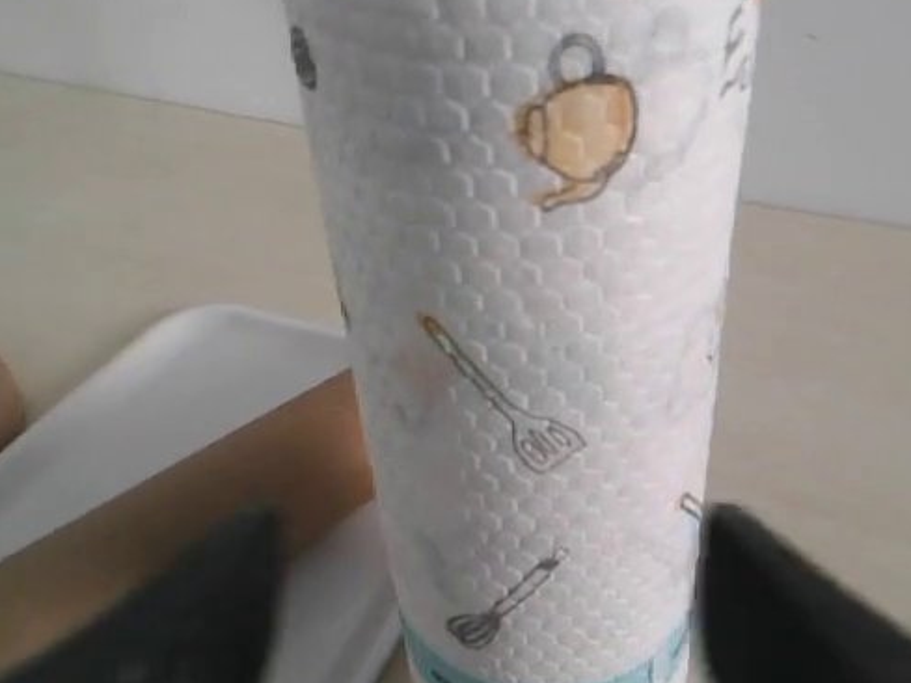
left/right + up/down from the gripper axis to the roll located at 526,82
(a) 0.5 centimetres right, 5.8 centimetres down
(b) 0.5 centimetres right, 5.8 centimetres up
b
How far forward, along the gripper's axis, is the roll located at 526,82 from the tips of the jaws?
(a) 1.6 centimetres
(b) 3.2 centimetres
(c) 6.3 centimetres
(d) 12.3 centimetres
b
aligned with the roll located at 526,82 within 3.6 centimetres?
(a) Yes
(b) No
b
